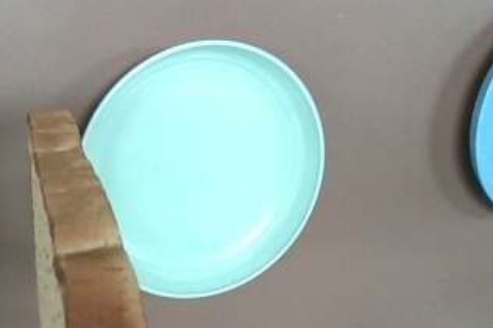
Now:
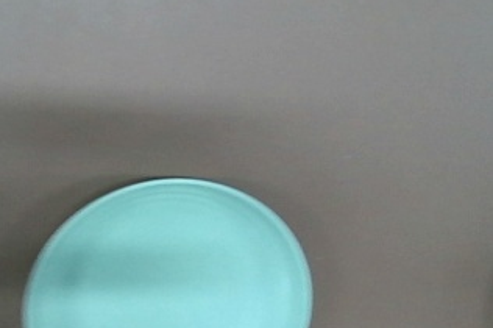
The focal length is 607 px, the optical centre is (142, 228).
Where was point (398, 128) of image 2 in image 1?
out of view
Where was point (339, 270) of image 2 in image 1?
[342, 123]
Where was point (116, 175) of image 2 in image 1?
[144, 47]
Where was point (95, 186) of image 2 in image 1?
[126, 59]
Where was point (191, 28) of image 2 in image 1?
out of view
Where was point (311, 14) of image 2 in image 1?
out of view
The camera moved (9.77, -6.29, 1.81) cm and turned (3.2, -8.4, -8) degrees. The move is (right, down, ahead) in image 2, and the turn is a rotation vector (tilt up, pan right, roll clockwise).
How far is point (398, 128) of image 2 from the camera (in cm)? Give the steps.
In image 1: out of view, so can't triangulate
Depth: about 42.4 cm
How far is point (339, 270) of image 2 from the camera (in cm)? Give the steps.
In image 1: (342, 123)
Lens distortion: small
Corrected for the turn = (342, 123) rotated by (-3.2, 8.4, 8) degrees = (456, 189)
Shift in x = 456 - 339 = 117 px
Pixels from centre = 456 - 142 = 314 px
Depth = (focal length * move right - pixels from centre * move ahead) / shift = (607 * 9.77 - 314 * 1.81) / 117 = (5930.39 - 568.34) / 117 = 5362.05 / 117 = 45.8 cm
